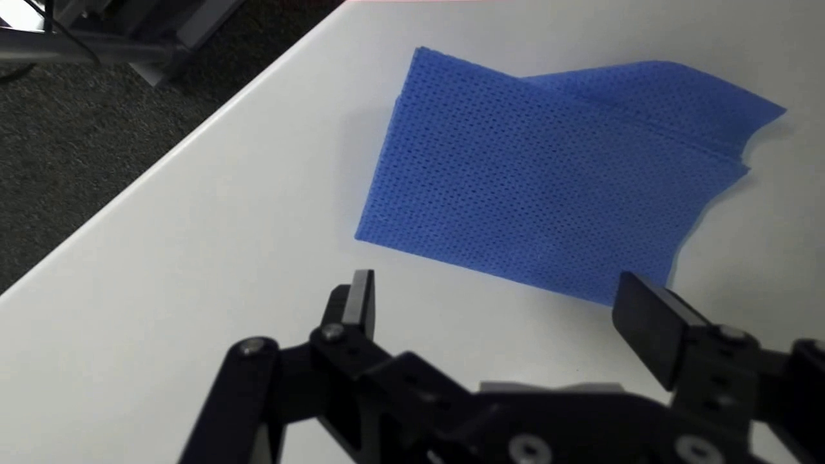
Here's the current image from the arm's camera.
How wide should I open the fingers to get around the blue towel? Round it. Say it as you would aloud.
thirteen centimetres
